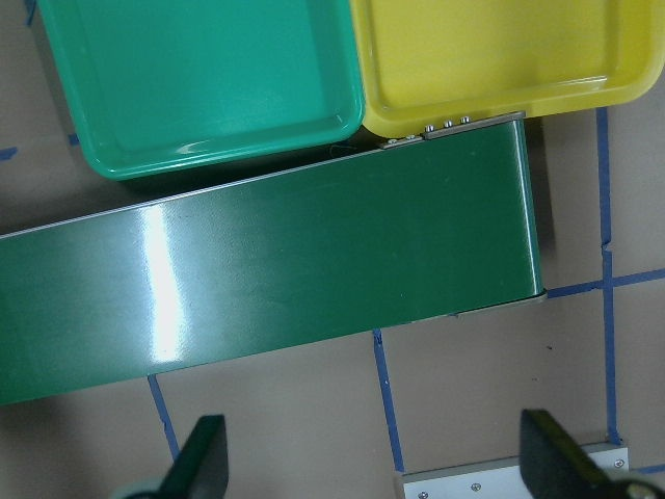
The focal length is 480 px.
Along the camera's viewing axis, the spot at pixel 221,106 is 436 mm out.
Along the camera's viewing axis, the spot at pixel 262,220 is 400 mm out.
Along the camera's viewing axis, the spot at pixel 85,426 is 534 mm out.
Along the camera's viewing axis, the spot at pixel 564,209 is 465 mm out.
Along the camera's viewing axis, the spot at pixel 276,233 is 402 mm out.
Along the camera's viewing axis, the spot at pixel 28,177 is 459 mm out.
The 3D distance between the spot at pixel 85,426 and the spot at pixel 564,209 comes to 554 mm.
